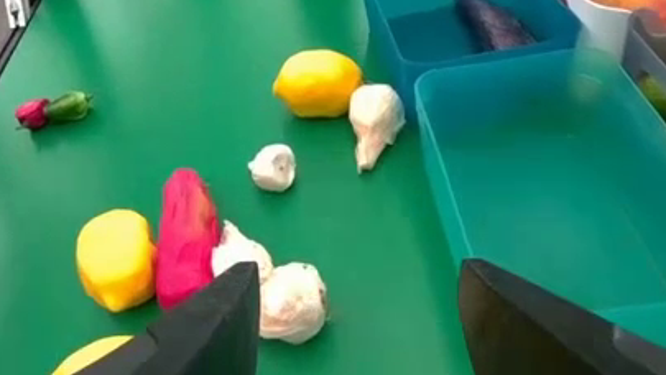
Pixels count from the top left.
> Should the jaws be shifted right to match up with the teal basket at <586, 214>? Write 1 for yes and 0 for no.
1
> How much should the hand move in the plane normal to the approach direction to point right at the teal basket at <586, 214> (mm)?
right 167 millimetres / down 71 millimetres
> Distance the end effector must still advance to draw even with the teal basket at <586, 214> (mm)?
214 millimetres
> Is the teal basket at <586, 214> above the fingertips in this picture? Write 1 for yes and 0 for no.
1
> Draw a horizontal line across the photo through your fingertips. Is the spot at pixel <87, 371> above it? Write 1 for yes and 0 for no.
0
